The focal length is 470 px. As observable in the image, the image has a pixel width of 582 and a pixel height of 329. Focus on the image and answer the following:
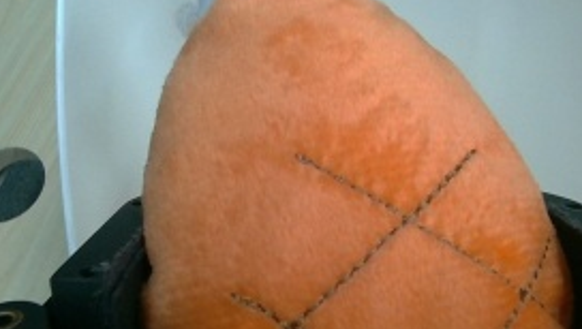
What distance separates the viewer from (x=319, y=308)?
0.062 metres

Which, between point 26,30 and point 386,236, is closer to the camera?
point 386,236

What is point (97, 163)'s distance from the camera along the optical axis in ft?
0.449

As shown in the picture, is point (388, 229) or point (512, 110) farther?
point (512, 110)

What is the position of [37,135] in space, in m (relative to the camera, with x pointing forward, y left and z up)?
(0.296, 0.158, 0.018)

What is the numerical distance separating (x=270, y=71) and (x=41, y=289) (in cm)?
24.4

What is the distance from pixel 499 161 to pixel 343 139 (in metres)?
0.026

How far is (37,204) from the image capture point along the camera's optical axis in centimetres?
27.7

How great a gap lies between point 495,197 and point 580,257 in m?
0.021

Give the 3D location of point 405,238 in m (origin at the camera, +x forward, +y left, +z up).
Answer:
(0.066, -0.016, -0.011)

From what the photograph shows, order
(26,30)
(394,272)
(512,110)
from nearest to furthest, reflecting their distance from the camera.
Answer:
1. (394,272)
2. (512,110)
3. (26,30)

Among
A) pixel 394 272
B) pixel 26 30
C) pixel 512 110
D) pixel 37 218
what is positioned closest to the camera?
pixel 394 272

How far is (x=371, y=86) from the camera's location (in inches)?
2.78

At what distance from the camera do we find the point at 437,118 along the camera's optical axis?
0.234 ft

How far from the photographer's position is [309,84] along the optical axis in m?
0.071

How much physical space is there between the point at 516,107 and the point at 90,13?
209mm

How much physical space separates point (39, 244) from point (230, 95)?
0.799 ft

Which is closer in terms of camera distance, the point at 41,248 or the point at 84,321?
the point at 84,321

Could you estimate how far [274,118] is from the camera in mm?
70

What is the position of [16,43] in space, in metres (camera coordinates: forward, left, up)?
(0.323, 0.185, 0.081)

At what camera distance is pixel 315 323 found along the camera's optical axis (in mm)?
62

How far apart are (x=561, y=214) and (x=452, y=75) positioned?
0.108 ft

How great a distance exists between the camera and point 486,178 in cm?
7.0
